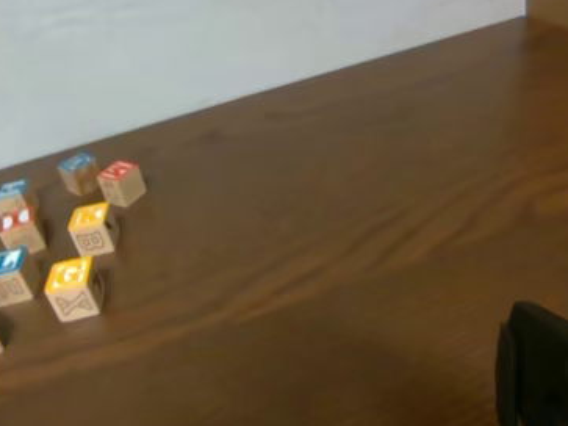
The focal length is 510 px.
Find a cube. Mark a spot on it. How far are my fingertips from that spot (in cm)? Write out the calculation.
Where the fingertips would meet: pixel (233, 359), depth ≈ 9.5 cm
Cube: pixel (74, 285), depth ≈ 34.2 cm
Forward = object depth - fingertip depth = 34.2 - 9.5 = 24.7 cm
Right of the fingertips ≈ -10.8 cm
Down from the fingertips ≈ 4.1 cm
Total distance = sqrt(forward^2 + right^2 + down^2) = sqrt(24.7^2 + (-10.8)^2 + 4.1^2) = 27.3 cm
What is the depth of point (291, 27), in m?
0.610
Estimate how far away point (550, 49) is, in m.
0.575
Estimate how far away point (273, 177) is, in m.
0.464
